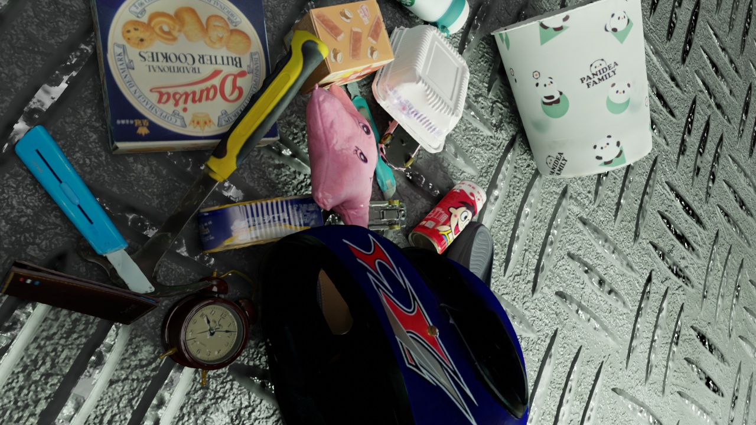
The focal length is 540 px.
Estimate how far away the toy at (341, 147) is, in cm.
63.6
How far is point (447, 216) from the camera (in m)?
0.777
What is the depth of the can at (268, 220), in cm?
62.2
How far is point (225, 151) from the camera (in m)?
0.543
